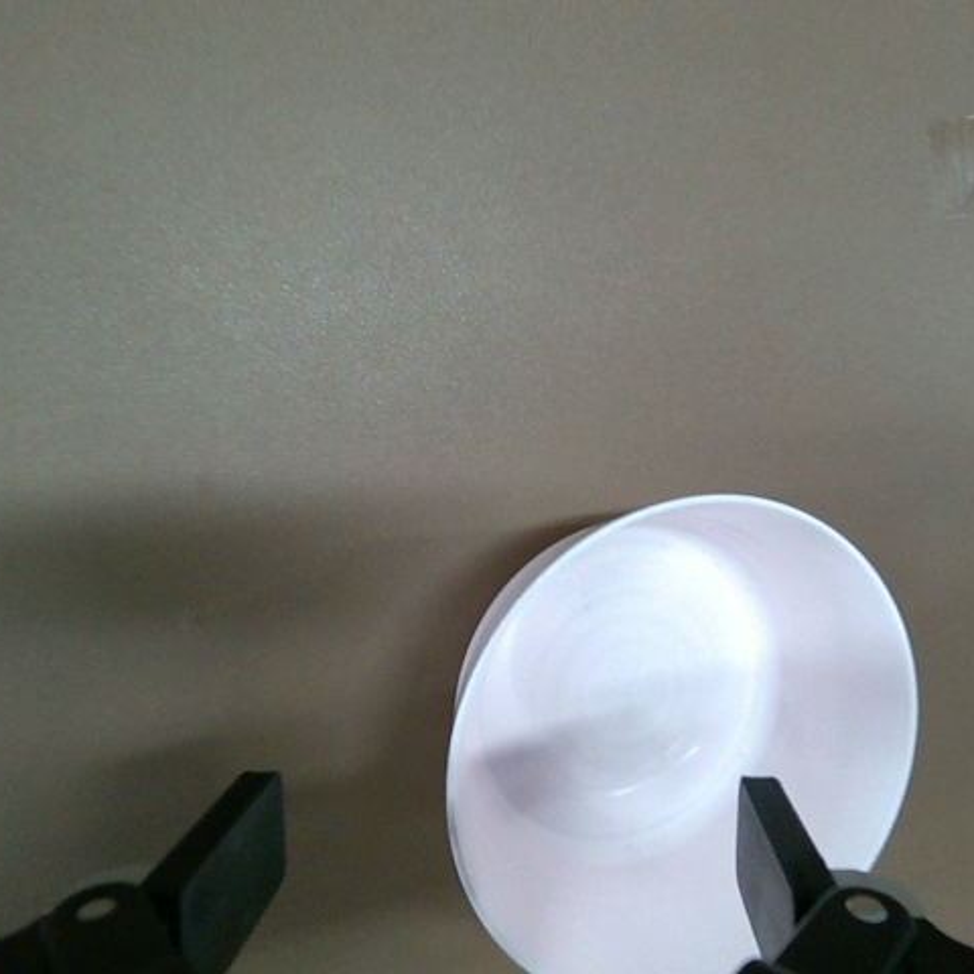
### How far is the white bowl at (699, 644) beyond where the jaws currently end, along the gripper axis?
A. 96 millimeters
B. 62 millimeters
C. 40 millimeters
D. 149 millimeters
B

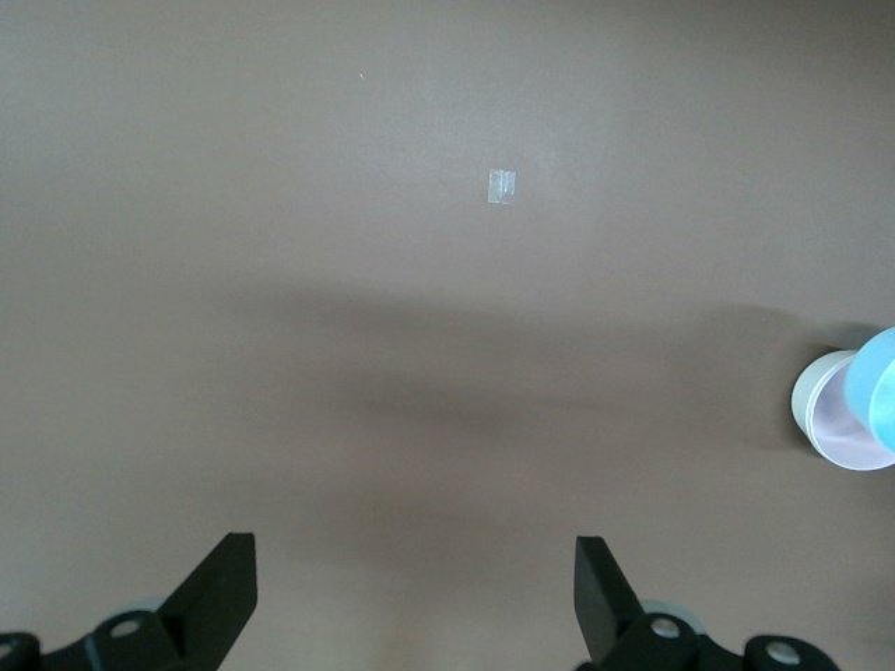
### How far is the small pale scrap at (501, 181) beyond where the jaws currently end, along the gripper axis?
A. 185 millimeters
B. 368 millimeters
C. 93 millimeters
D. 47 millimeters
B

